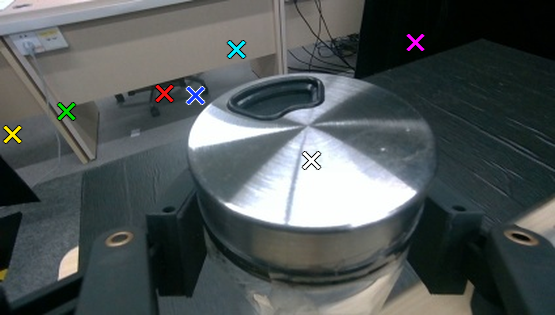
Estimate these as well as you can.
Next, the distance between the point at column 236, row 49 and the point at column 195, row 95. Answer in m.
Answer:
0.58m
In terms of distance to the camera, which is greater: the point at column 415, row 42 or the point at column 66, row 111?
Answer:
the point at column 66, row 111
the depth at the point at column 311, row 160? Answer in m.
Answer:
0.06m
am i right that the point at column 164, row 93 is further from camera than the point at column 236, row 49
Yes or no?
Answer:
yes
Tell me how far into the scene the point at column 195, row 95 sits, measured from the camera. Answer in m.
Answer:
2.17m
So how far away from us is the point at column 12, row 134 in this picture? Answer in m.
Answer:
2.06m
